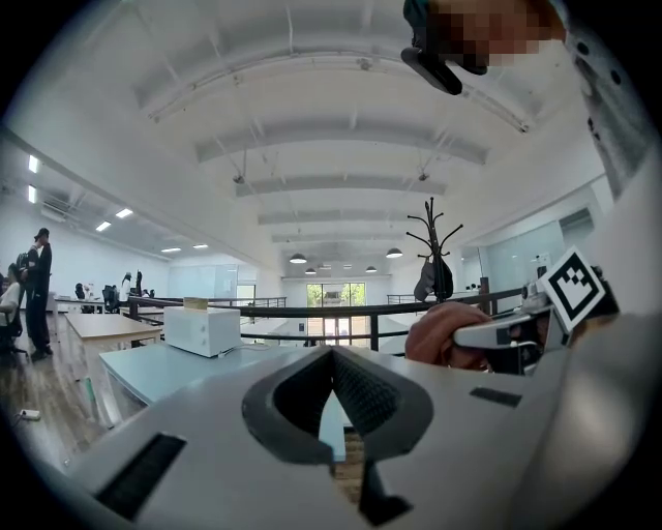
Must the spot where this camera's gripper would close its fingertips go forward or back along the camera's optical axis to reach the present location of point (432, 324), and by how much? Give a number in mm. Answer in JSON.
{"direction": "forward", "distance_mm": 89}

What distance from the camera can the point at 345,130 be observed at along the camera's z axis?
222.6 cm

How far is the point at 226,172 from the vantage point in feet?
9.230

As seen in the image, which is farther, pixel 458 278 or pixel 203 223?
pixel 458 278

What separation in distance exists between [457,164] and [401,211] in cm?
224.3

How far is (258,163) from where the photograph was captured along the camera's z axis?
2850 mm

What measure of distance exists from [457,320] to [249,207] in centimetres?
541.7

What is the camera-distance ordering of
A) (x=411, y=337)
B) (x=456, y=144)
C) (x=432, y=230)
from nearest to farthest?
(x=411, y=337) < (x=432, y=230) < (x=456, y=144)

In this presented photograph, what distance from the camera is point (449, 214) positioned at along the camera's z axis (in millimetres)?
4204

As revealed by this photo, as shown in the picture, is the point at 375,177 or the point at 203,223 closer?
the point at 203,223

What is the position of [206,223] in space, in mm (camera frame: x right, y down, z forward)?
(-2787, -994, 2896)

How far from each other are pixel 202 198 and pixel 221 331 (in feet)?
11.265

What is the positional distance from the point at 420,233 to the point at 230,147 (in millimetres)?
6281

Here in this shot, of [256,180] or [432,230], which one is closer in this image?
[432,230]

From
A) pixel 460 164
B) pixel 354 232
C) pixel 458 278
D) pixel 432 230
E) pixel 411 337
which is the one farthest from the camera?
pixel 354 232

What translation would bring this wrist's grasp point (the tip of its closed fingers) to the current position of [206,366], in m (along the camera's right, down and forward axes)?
(-0.616, 0.435, 0.455)

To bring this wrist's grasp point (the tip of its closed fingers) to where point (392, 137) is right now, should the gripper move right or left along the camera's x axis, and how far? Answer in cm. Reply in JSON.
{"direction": "right", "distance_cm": 112.1}

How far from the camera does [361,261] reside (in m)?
6.659

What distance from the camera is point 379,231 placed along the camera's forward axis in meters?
5.712

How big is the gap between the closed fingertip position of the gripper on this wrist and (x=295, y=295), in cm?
677.6

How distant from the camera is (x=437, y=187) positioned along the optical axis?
3.533m

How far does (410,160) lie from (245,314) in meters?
4.040

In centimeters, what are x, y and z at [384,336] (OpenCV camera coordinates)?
(42.9, 55.8, 115.2)

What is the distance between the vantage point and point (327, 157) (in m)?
2.934

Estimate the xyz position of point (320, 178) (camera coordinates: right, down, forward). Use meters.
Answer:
(-0.264, -2.238, 3.618)

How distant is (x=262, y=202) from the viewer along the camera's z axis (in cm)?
414.8

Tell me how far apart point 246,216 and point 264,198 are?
979mm
